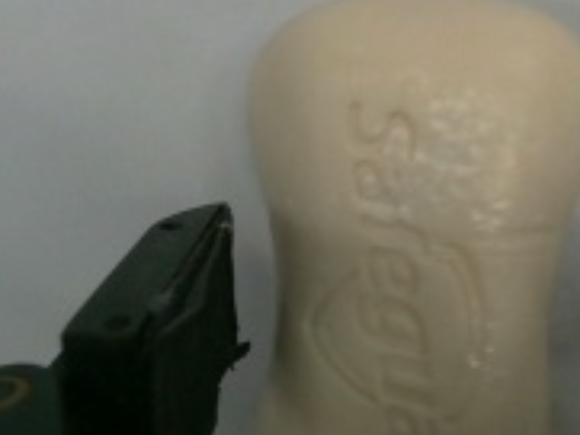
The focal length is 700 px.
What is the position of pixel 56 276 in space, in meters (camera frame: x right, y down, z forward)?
(-0.042, 0.011, 0.133)

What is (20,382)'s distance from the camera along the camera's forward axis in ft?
0.228

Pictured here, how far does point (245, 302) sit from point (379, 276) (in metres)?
0.028

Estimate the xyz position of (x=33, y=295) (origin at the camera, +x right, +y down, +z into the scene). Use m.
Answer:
(-0.046, 0.014, 0.134)

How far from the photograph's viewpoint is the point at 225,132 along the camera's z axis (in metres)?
0.127

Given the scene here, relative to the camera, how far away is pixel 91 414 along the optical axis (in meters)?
0.069

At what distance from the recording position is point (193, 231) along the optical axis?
8.9cm

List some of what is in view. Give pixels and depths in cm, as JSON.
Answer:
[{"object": "soap bar", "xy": [430, 311], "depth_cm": 8.9}]

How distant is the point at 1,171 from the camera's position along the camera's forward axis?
135 mm

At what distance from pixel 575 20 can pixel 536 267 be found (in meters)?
0.051

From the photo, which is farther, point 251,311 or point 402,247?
point 251,311

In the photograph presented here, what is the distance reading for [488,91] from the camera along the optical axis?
8.6 cm

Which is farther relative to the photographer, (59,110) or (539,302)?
(59,110)

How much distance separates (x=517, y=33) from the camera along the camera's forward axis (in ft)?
0.290

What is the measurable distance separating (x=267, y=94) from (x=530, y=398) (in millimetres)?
55

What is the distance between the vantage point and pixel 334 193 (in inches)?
3.57

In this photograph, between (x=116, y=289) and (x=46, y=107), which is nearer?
(x=116, y=289)
